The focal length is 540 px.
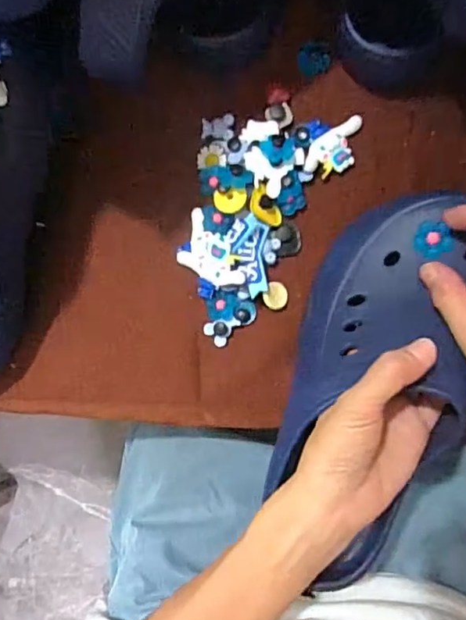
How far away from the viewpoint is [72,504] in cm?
107.1

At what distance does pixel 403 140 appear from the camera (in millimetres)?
432

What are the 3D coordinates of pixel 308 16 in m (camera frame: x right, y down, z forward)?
(0.056, -0.216, 0.419)

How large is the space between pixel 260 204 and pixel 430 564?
13.43 inches

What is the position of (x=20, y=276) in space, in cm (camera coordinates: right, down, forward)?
(-15.7, -2.5, 40.0)

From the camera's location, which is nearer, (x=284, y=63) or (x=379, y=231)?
(x=379, y=231)

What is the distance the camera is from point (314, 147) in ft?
1.376

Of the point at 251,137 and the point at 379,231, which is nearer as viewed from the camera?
the point at 379,231

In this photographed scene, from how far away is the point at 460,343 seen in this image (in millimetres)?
322

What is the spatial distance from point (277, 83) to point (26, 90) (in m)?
0.189

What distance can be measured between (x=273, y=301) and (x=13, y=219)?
19.3 centimetres

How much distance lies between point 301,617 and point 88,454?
75.6 cm

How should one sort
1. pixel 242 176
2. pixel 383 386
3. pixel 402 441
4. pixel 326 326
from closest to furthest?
pixel 383 386 → pixel 402 441 → pixel 326 326 → pixel 242 176

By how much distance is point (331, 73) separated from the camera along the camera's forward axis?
0.435 m

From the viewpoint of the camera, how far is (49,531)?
41.94 inches

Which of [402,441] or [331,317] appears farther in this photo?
[331,317]

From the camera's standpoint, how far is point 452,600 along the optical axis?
44.0 centimetres

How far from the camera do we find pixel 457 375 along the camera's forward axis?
0.317 meters

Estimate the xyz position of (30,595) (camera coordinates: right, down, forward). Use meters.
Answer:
(-0.410, 0.577, 1.042)

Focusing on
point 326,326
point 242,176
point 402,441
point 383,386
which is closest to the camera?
point 383,386

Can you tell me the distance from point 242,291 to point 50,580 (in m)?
0.937

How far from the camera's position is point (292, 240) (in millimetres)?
417

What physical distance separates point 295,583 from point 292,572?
1.1cm
